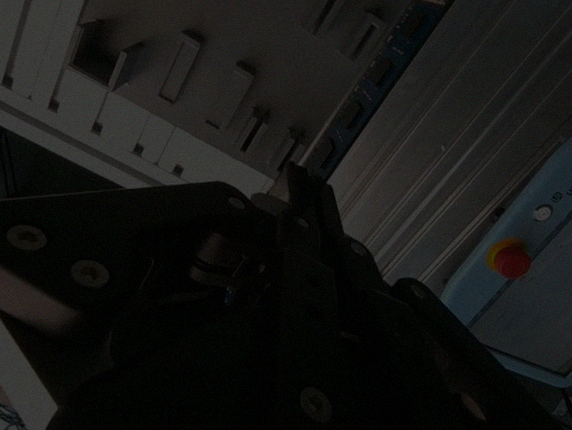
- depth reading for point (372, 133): 387 mm
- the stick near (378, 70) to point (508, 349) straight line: 431 mm
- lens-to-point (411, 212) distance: 427 mm
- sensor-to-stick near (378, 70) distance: 153 mm
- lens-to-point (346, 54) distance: 329 mm
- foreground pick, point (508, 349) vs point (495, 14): point (495, 14)
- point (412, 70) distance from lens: 361 mm
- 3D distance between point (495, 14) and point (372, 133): 129 mm
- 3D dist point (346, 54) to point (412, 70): 68 mm
